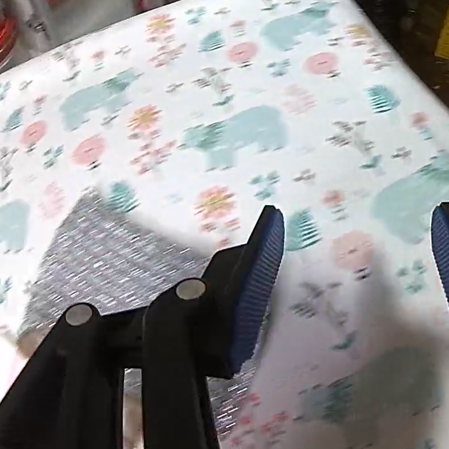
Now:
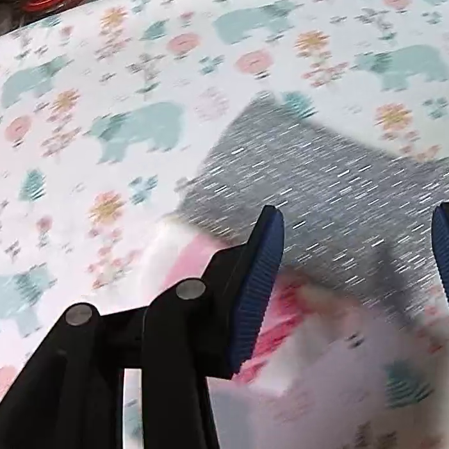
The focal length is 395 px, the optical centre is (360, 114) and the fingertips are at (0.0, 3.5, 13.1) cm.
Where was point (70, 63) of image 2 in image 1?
out of view
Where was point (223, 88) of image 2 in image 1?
[61, 182]
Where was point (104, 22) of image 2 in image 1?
out of view
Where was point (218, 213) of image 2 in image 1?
[50, 318]
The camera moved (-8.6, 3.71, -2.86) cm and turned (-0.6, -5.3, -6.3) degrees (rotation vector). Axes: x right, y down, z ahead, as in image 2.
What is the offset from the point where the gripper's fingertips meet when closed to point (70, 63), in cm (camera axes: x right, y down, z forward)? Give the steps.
Same point in image 1: out of view, so can't triangulate
Depth: about 23.4 cm
Right of the camera: about -21.6 cm
Down from the camera: about -3.8 cm
Offset = (right, down, depth) - fingertips = (-21.6, -3.8, 23.4) - (0.0, 3.5, 13.1) = (-21.6, -7.3, 10.3) cm
Between the fingers? no
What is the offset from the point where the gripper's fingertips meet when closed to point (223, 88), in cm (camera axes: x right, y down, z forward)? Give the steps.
Same point in image 1: (61, 182)
Lens distortion: too large to triangulate
Depth: about 23.7 cm
Right of the camera: about -8.6 cm
Down from the camera: about -1.7 cm
Offset = (right, down, depth) - fingertips = (-8.6, -1.7, 23.7) - (0.0, 3.5, 13.1) = (-8.6, -5.2, 10.6) cm
Between the fingers? no
